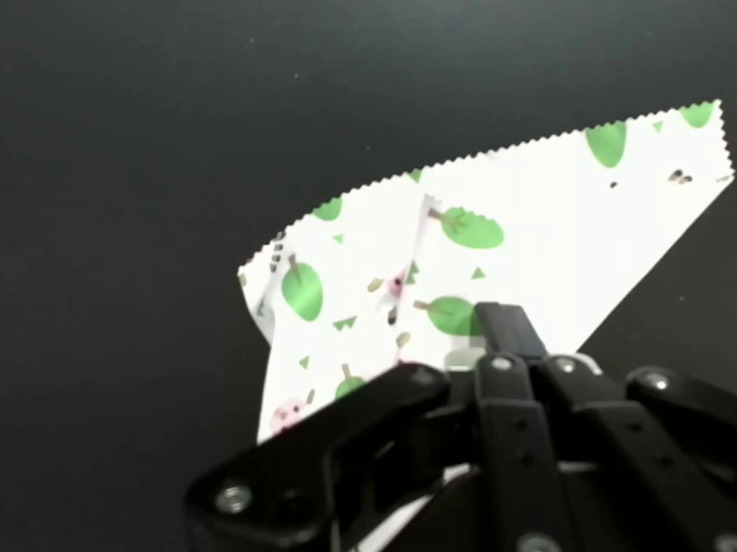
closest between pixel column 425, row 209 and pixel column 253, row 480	pixel column 253, row 480
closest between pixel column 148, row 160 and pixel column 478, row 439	pixel column 478, row 439
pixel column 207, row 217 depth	7.6 in
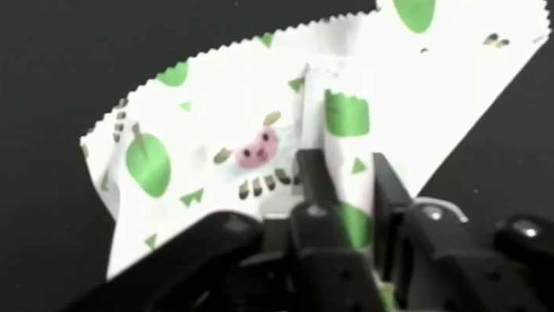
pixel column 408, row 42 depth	6.5 in
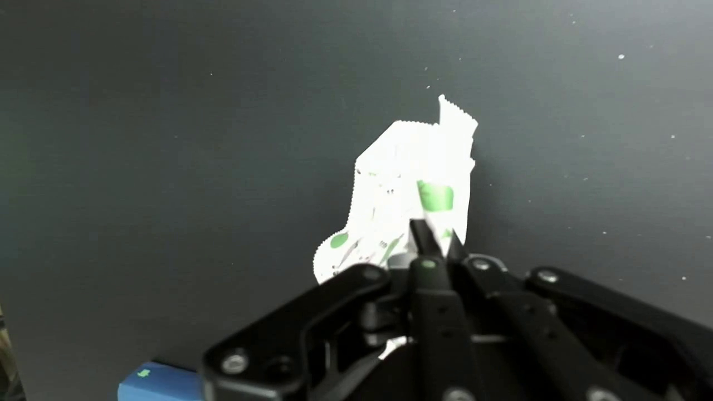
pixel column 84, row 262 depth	18.3 in
